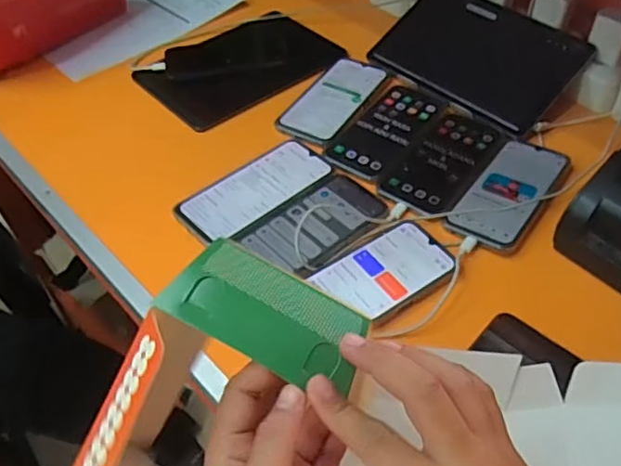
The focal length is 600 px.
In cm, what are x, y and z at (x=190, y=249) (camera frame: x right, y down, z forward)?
(-12.0, 1.6, 61.4)

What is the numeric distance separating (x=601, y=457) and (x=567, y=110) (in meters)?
0.45

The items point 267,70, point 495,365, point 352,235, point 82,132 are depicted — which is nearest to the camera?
point 495,365

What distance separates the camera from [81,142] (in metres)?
0.72

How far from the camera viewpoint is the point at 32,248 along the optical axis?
1.33m

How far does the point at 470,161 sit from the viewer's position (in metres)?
0.67

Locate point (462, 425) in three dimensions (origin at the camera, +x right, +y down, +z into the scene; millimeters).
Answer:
(68, 85, 262)

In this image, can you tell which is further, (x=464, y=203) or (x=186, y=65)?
(x=186, y=65)

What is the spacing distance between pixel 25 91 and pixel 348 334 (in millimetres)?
671

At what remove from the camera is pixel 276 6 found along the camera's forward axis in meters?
0.93

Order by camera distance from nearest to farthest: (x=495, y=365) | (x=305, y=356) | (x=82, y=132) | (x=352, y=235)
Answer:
(x=305, y=356) → (x=495, y=365) → (x=352, y=235) → (x=82, y=132)

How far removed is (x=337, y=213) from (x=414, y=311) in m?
0.14

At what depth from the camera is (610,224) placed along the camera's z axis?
54.7 cm

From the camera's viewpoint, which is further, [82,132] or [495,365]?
[82,132]

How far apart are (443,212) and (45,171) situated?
444 mm

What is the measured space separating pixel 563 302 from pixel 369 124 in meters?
0.31

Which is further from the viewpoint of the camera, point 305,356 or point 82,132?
point 82,132

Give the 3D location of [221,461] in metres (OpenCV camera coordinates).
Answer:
(-0.041, 0.106, 0.281)

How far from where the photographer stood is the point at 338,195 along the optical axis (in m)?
0.64

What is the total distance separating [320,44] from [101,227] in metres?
0.41

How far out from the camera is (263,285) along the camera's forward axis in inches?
11.74

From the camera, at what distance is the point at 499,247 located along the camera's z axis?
1.926 feet

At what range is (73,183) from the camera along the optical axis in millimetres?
675
